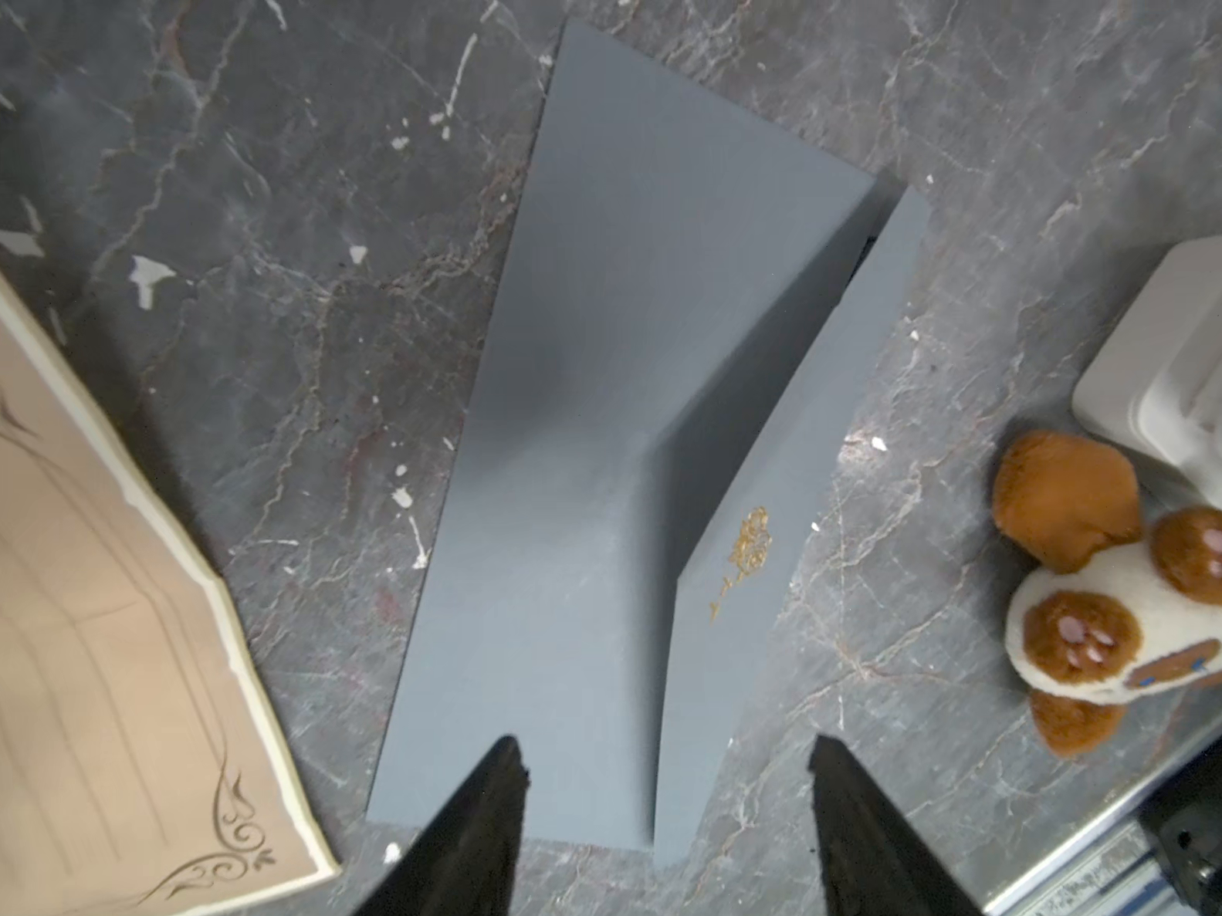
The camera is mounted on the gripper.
Input: length the envelope at 712,258 please
I need it in centimeters.
Output: 21.9 cm
Input: Confirm or deny: the envelope at 712,258 is wider than 20 cm. Return a boolean.
Output: false
Input: the depth at the envelope at 712,258? I need it in centimeters.
Output: 14.2 cm
